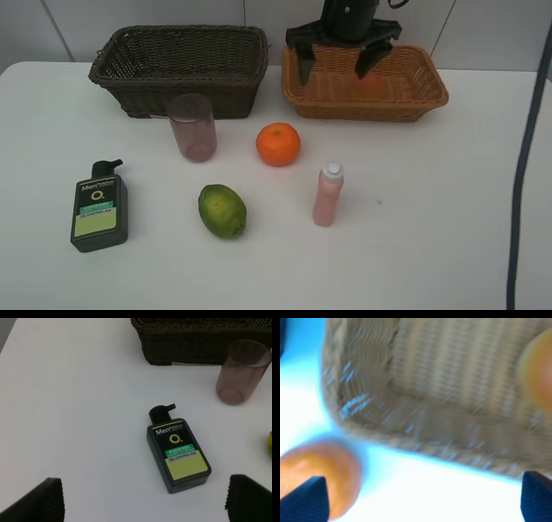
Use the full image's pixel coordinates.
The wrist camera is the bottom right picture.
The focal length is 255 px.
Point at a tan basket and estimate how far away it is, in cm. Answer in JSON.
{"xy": [450, 394], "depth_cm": 22.5}
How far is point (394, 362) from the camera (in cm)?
22.4
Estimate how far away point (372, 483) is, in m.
0.251
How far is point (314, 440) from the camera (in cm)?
24.6
